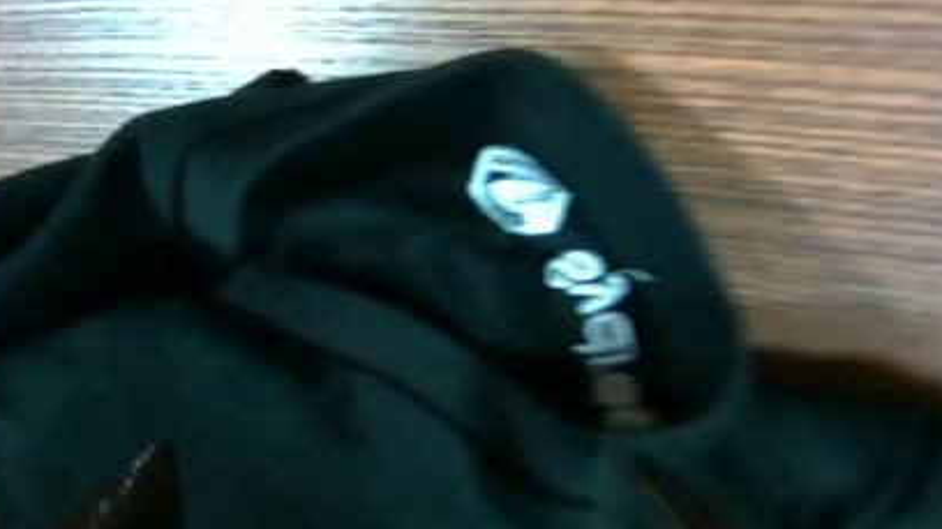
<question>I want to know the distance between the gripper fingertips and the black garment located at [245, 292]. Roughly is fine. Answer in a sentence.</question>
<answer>The separation between the fingertips and the black garment measures 8 centimetres.</answer>
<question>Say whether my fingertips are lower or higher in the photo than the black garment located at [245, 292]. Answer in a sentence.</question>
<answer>In the photo, the fingertips appear lower than the black garment located at [245, 292].</answer>
